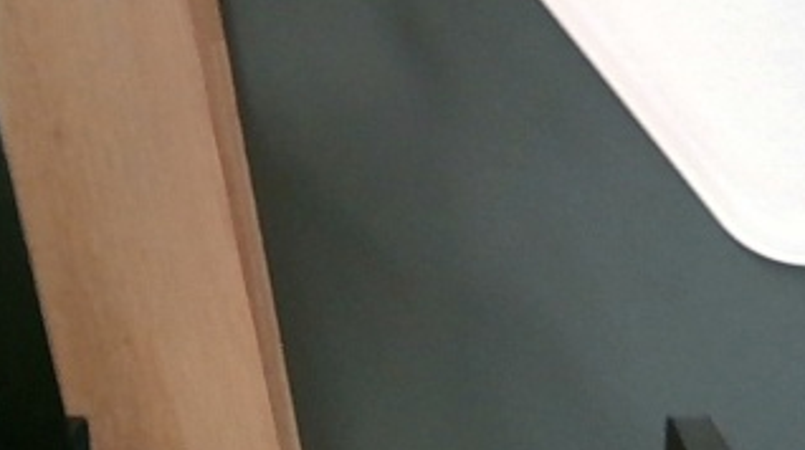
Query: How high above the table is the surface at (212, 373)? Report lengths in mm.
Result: 173
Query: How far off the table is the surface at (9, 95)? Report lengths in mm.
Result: 213
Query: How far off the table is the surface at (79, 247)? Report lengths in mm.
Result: 205
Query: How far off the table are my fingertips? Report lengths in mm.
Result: 218
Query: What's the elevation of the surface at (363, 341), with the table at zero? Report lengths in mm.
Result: 0
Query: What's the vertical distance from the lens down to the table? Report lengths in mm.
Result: 349
